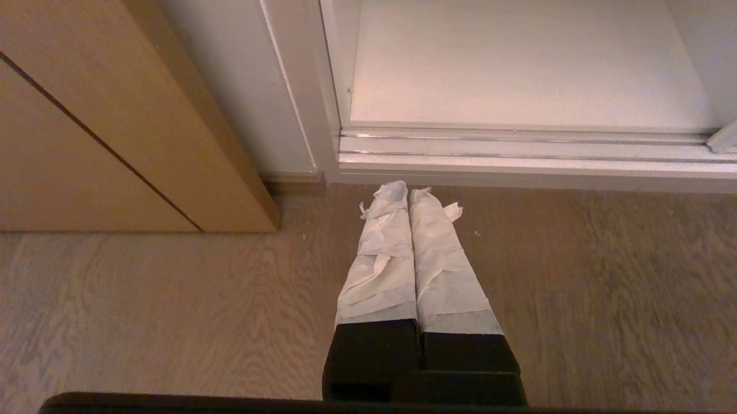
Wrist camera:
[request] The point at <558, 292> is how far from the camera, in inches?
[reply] Roughly 27.5 inches
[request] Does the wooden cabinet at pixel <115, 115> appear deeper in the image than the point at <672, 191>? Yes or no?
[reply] No
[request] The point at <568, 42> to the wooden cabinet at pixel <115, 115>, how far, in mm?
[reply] Roughly 923 millimetres
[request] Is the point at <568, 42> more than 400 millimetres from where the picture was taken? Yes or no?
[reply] Yes
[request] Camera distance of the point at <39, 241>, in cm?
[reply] Roughly 79.1 centimetres
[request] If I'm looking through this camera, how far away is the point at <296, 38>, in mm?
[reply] Roughly 476 millimetres
